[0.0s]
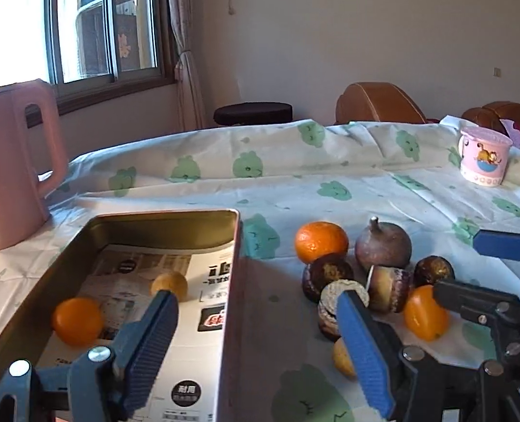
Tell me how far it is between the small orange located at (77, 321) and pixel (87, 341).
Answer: 18 mm.
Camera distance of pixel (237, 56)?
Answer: 2323 mm.
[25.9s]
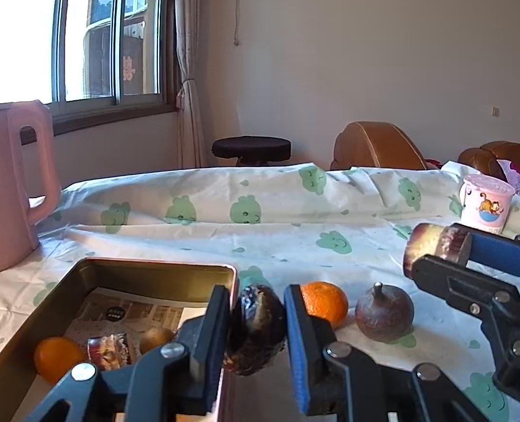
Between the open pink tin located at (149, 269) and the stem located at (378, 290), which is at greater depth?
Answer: The open pink tin.
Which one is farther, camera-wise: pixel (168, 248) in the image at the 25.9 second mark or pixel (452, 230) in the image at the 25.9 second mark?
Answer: Pixel (168, 248) in the image at the 25.9 second mark.
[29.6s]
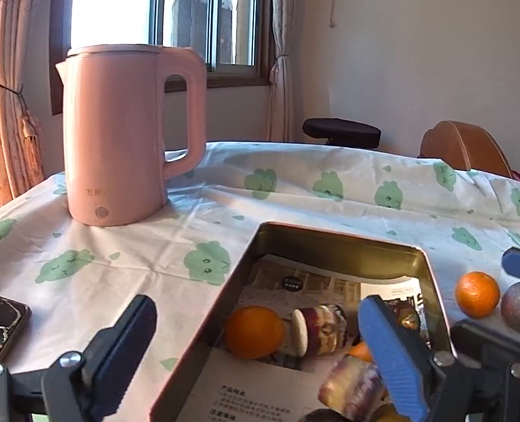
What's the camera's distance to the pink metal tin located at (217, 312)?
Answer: 171 mm.
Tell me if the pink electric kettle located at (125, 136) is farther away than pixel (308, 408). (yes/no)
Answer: Yes.
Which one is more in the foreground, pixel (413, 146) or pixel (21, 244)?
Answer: Pixel (21, 244).
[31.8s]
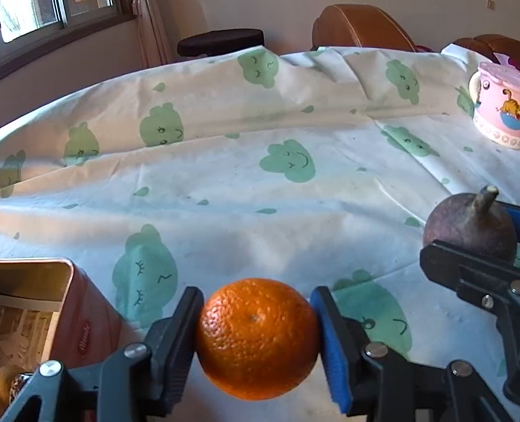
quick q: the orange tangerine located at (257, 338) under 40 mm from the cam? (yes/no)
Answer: No.
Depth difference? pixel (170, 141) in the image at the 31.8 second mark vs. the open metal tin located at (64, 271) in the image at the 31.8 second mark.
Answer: 159 mm.
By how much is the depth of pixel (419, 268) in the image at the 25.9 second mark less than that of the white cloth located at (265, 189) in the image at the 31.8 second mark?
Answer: 96 mm.
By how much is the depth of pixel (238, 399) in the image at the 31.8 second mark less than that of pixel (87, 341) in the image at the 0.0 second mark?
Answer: 56 mm.
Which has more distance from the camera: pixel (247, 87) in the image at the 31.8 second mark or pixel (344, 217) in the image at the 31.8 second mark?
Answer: Pixel (247, 87) in the image at the 31.8 second mark.
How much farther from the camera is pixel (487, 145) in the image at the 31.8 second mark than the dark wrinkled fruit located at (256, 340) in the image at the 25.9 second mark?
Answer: 161 mm.
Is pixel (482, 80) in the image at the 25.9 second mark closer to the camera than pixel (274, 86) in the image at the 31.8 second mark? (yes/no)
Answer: No.
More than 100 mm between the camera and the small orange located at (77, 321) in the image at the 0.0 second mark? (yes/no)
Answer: Yes.
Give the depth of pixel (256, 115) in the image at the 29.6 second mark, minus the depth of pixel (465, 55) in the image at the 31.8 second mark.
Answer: 1867 mm.
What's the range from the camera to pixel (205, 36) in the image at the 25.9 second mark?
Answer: 2306 mm.
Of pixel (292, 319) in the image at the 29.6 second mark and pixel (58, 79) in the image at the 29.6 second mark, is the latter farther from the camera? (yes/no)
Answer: Yes.
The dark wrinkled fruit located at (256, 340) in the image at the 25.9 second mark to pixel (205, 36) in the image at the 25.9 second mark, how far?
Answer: 2785 mm.
